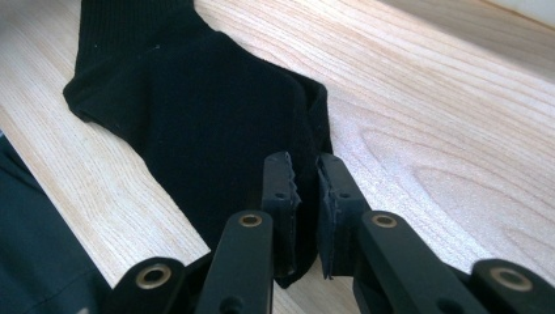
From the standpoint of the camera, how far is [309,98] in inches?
5.32

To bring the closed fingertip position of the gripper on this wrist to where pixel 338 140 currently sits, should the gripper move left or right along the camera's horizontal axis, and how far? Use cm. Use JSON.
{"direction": "right", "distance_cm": 2.0}

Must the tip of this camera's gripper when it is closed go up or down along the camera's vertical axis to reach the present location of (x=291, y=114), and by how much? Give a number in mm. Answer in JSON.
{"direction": "up", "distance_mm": 26}

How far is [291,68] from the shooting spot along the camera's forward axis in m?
0.152

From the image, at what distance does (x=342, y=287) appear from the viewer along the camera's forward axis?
0.115 metres

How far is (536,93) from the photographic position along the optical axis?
122 mm

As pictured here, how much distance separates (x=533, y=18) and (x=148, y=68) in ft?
0.648

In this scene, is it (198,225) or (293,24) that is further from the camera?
(293,24)

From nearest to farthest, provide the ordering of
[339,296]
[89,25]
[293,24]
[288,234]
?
[288,234]
[339,296]
[293,24]
[89,25]

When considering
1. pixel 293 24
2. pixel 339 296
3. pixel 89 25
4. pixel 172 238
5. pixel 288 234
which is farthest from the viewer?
pixel 89 25

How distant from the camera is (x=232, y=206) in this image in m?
0.126

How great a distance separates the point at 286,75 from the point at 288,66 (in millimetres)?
11

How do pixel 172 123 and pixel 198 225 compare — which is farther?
pixel 172 123

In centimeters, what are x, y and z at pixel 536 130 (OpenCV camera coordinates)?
(10.8, -1.1, 11.7)

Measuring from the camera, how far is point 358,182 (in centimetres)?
12.7

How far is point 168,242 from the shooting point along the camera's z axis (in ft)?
0.450

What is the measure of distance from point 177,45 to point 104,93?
53mm

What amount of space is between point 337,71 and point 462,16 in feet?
0.220

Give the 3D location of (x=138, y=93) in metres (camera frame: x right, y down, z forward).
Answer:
(-0.081, -0.037, 0.166)

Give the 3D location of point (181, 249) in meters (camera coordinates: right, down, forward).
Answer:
(-0.045, 0.044, 0.134)

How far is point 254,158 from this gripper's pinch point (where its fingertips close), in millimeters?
27

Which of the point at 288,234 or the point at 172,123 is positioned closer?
the point at 288,234

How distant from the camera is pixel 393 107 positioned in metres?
0.134

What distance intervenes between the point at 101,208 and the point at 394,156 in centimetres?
15.1

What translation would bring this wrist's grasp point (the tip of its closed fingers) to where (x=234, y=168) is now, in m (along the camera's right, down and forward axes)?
(-0.028, -0.001, 0.021)

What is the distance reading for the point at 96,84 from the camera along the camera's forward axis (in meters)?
0.175

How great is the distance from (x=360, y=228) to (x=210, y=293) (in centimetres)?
3.4
